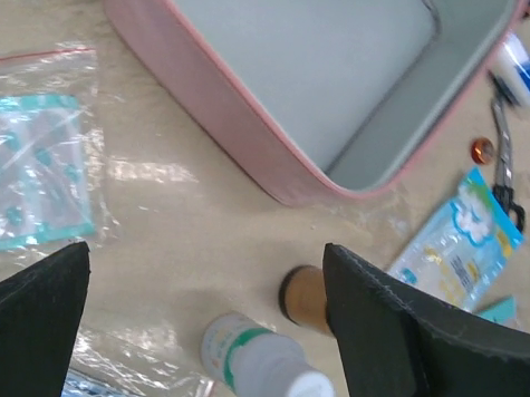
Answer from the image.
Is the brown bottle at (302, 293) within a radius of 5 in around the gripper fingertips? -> no
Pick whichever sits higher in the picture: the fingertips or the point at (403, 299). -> the fingertips
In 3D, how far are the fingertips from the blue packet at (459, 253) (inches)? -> 12.4 in
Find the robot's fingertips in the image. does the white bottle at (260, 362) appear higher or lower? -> lower
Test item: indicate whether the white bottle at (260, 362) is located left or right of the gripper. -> right
